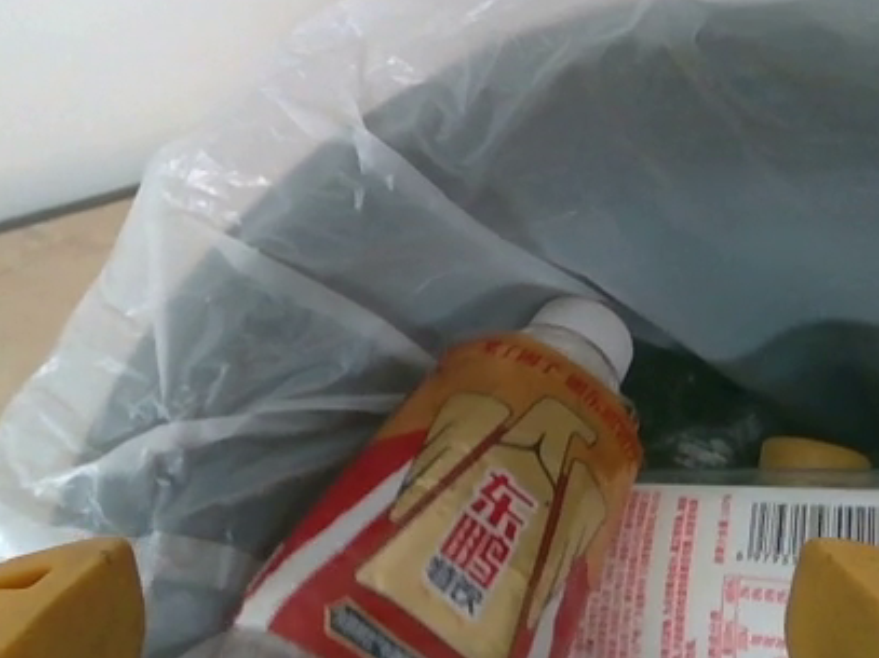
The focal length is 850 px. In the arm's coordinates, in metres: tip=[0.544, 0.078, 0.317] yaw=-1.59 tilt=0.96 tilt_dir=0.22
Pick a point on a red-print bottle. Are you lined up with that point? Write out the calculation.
Red-print bottle: at (746, 613)
Going straight down, the gripper lands at: (637, 635)
Error right in the picture ≈ 0.025 m
Error up in the picture ≈ 0.003 m
Picture right, in the arm's axes = (cos(yaw), sin(yaw)) = (cos(-1.59), sin(-1.59)) = (-0.019, -1.000)
Picture up, in the arm's axes = (-sin(yaw), cos(yaw)) = (1.000, -0.019)
Move = error right · picture right + error up · picture up = 0.025 · (-0.019, -1.000) + 0.003 · (1.000, -0.019) = (0.003, -0.025) m
Goal = tip + move = (0.544, 0.078) + (0.003, -0.025) = (0.547, 0.053) m
Distance to move = √(0.003² + (-0.025)²) = 0.025 m
Lined up (within 0.02 m)? 0.025 ≥ 0.02, so no
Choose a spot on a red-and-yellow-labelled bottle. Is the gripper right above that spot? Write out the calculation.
Red-and-yellow-labelled bottle: at (465, 559)
Going straight down, the gripper lands at: (637, 635)
Error right in the picture ≈ -0.024 m
Error up in the picture ≈ 0.012 m
Picture right, in the arm's axes = (cos(yaw), sin(yaw)) = (cos(-1.59), sin(-1.59)) = (-0.019, -1.000)
Picture up, in the arm's axes = (-sin(yaw), cos(yaw)) = (1.000, -0.019)
Move = error right · picture right + error up · picture up = -0.024 · (-0.019, -1.000) + 0.012 · (1.000, -0.019) = (0.012, 0.024) m
Goal = tip + move = (0.544, 0.078) + (0.012, 0.024) = (0.556, 0.102) m
Distance to move = √(0.012² + 0.024²) = 0.027 m
Lined up (within 0.02 m)? 0.027 ≥ 0.02, so no
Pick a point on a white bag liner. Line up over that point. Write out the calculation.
White bag liner: at (530, 42)
Going straight down, the gripper lands at: (637, 635)
Error right in the picture ≈ 0.003 m
Error up in the picture ≈ 0.097 m
Picture right, in the arm's axes = (cos(yaw), sin(yaw)) = (cos(-1.59), sin(-1.59)) = (-0.019, -1.000)
Picture up, in the arm's axes = (-sin(yaw), cos(yaw)) = (1.000, -0.019)
Move = error right · picture right + error up · picture up = 0.003 · (-0.019, -1.000) + 0.097 · (1.000, -0.019) = (0.097, -0.005) m
Goal = tip + move = (0.544, 0.078) + (0.097, -0.005) = (0.641, 0.073) m
Distance to move = √(0.097² + (-0.005)²) = 0.097 m
Lined up before the move (within 0.02 m)? 0.097 ≥ 0.02, so no
